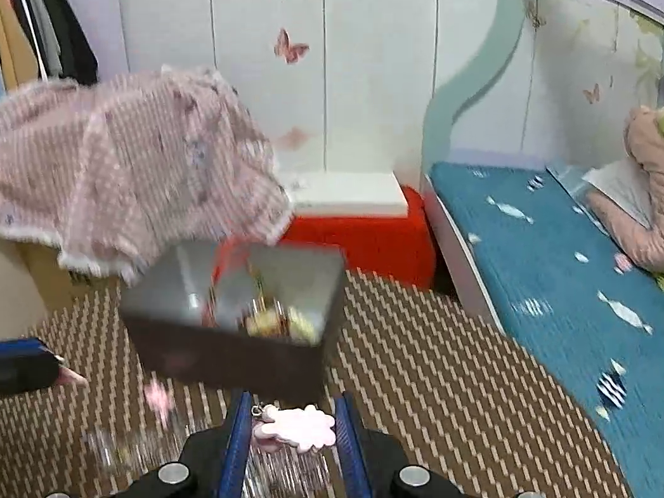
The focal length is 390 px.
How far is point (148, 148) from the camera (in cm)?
83.1
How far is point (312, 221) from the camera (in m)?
1.220
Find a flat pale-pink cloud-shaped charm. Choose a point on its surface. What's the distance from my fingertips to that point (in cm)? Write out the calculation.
Where the fingertips would meet: at (294, 412), depth ~ 12.9 cm
Flat pale-pink cloud-shaped charm: at (297, 429), depth ~ 12.2 cm
Ahead = object depth - fingertip depth = 12.2 - 12.9 = -0.7 cm
Right of the fingertips ~ 0.1 cm
Down from the fingertips ~ 0.4 cm
Total distance = sqrt(ahead**2 + right**2 + down**2) = sqrt((-0.7)**2 + 0.1**2 + 0.4**2) = 0.8 cm
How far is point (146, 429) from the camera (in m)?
0.248
